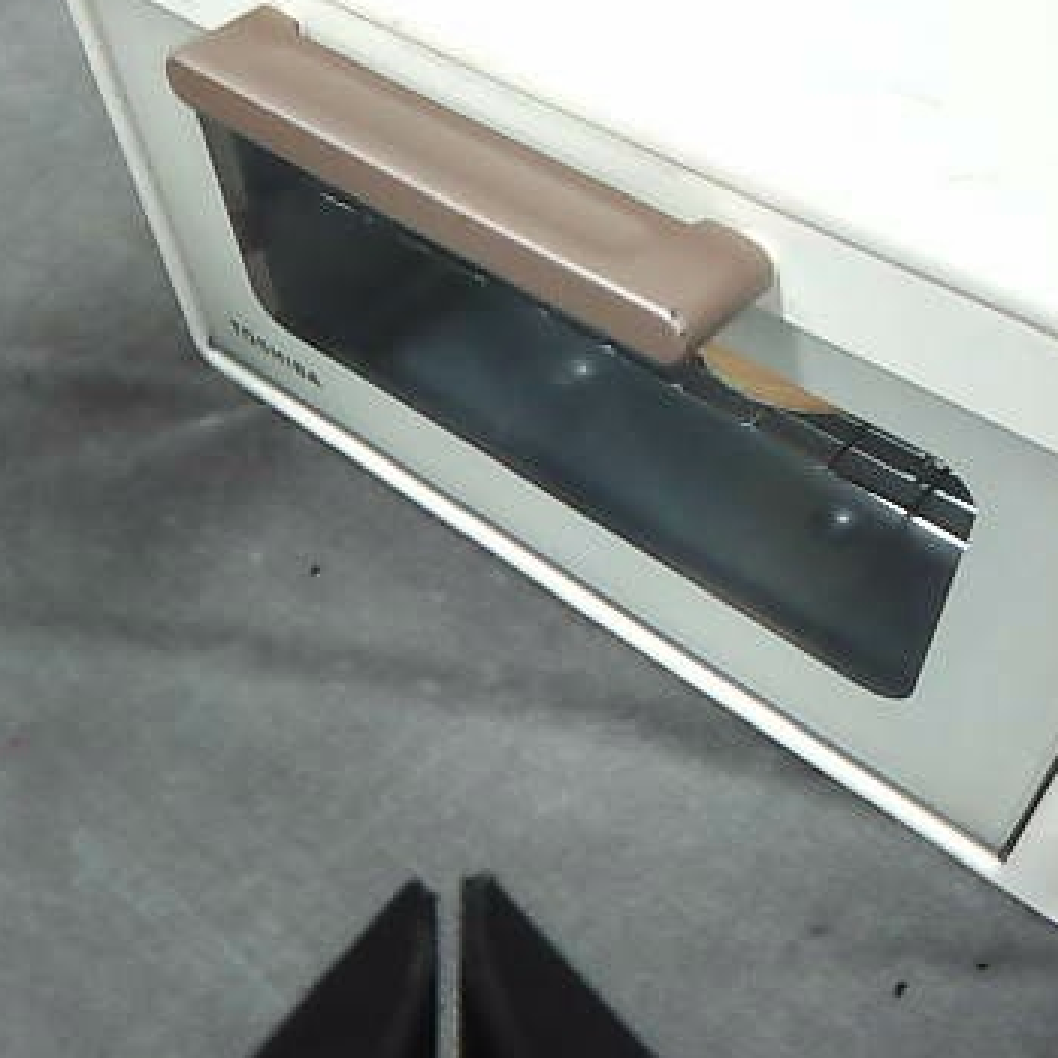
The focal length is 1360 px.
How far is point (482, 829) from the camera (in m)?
0.393
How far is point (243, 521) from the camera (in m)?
0.467
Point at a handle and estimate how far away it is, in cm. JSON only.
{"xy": [642, 276], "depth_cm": 24.2}
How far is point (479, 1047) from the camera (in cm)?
10.5
